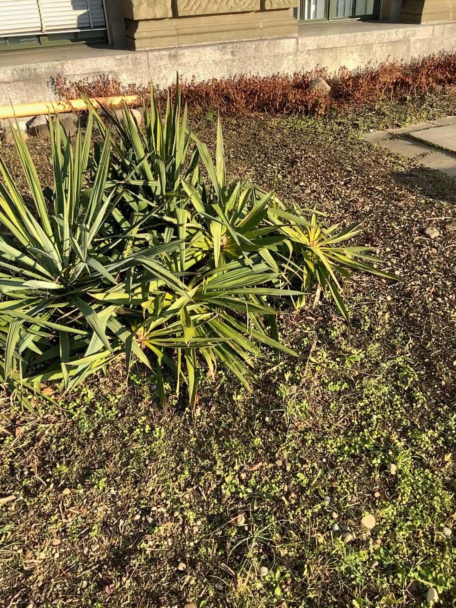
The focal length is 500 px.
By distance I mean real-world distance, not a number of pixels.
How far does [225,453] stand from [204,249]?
0.92 meters

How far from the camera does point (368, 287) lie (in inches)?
93.9

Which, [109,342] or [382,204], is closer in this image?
[109,342]

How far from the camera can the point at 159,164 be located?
2211 mm

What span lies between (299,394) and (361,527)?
517 mm

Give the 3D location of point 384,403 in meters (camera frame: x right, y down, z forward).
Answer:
(0.57, 0.38, 1.82)

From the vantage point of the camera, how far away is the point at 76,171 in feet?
6.59

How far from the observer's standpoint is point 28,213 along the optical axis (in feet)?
6.05

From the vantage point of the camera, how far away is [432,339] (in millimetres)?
2061

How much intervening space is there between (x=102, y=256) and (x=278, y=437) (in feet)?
3.37

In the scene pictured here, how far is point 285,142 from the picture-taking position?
435 centimetres

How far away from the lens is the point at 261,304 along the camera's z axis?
7.66 ft

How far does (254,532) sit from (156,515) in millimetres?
292

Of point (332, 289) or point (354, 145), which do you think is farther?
point (354, 145)

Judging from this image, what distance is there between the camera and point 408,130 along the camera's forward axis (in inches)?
184

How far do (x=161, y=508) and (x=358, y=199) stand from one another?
93.8 inches

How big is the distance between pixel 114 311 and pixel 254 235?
746 mm

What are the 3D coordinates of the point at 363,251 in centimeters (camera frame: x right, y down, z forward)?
(72, -24, 266)

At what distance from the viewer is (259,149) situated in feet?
13.7

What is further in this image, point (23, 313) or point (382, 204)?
point (382, 204)

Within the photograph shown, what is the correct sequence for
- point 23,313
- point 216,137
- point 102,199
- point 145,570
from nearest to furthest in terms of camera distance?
1. point 145,570
2. point 23,313
3. point 102,199
4. point 216,137

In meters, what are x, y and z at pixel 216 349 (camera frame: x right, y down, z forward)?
(-0.04, 0.21, 2.04)

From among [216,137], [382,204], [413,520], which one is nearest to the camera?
[413,520]
